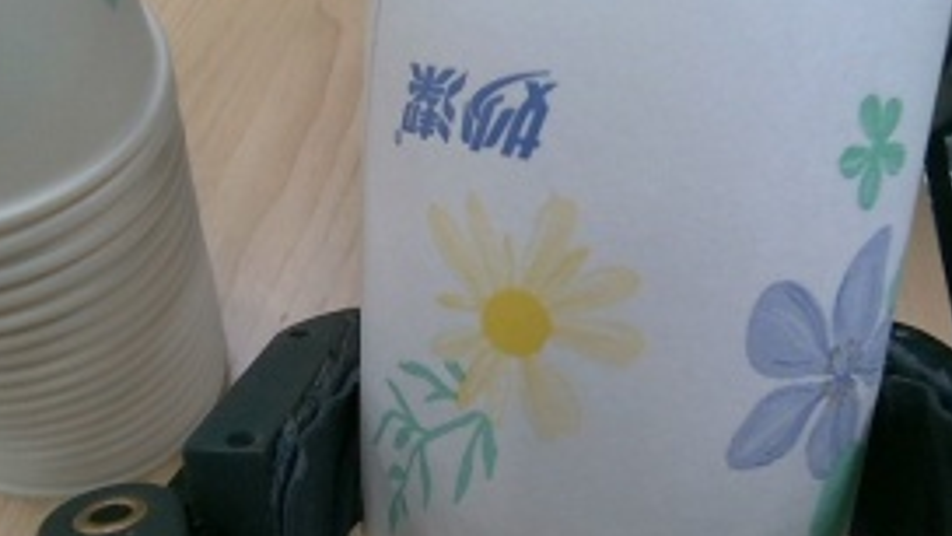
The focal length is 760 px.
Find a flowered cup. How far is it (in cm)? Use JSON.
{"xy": [656, 99], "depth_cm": 5.9}
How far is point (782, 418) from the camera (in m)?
0.07
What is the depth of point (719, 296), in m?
0.06
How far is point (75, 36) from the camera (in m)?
0.10
